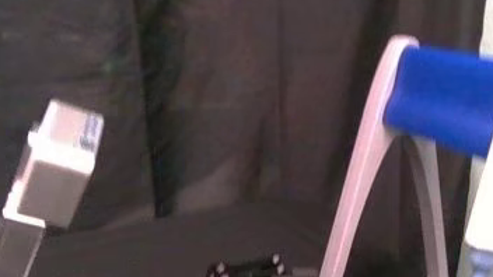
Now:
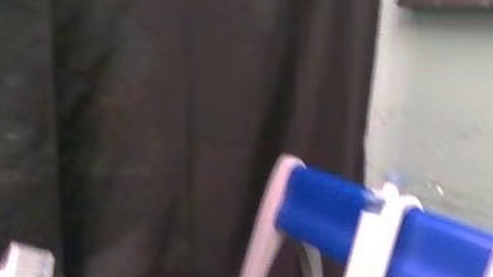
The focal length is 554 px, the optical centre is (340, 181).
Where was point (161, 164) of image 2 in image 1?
[251, 75]
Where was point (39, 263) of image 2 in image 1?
[84, 125]
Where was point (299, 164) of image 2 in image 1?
[411, 44]
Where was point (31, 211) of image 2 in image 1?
[117, 126]
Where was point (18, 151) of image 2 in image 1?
[99, 58]
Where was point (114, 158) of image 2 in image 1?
[200, 68]
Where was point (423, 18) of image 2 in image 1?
out of view
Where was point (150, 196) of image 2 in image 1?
[241, 112]
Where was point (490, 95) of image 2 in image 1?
out of view
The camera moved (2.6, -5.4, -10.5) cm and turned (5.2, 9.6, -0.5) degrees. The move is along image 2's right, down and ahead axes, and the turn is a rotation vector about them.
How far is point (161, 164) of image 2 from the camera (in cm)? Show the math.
Same point in image 1: (251, 75)
Lens distortion: small
Corrected for the turn = (251, 75) rotated by (-5.2, -9.6, 0.5) degrees = (155, 122)
Shift in y = 122 − 164 = -42 px
Pixels from centre = 122 − 181 = -59 px
Depth = (focal length × move down − pixels from centre × move ahead) ÷ shift = (554 × (-5.4) − (-59) × (-10.5)) ÷ (-42) = (-2991.6 − 619.5) ÷ (-42) = -3611.1 ÷ (-42) = 86.0 cm
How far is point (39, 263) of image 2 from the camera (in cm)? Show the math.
Same point in image 1: (84, 125)
Lens distortion: small
Corrected for the turn = (84, 125) rotated by (-5.2, -9.6, 0.5) degrees = (-37, 170)
Shift in y = 170 − 263 = -93 px
Pixels from centre = 170 − 181 = -11 px
Depth = (focal length × move down − pixels from centre × move ahead) ÷ shift = (554 × (-5.4) − (-11) × (-10.5)) ÷ (-93) = (-2991.6 − 115.5) ÷ (-93) = -3107.1 ÷ (-93) = 33.4 cm
